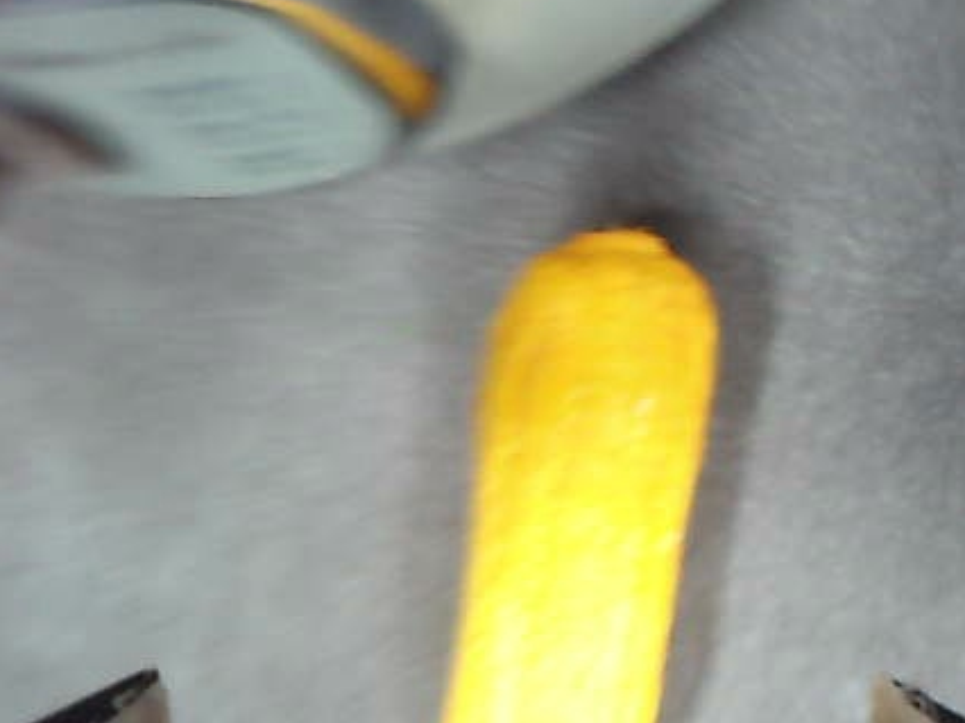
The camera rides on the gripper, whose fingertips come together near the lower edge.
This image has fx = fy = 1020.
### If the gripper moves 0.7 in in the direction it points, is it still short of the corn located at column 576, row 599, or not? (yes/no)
Yes

